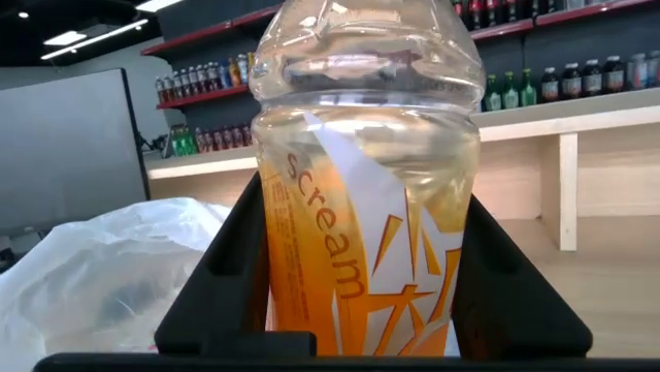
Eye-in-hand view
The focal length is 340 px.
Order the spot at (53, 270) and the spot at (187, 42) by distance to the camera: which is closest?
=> The spot at (53, 270)
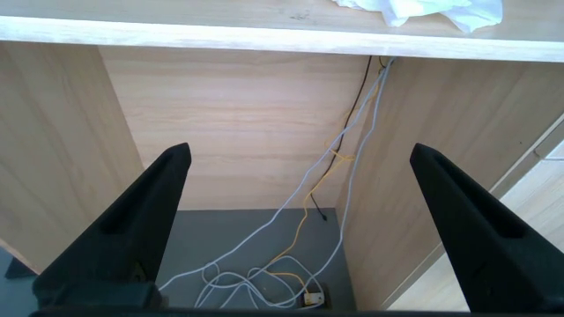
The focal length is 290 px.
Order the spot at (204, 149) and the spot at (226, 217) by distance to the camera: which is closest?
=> The spot at (204, 149)
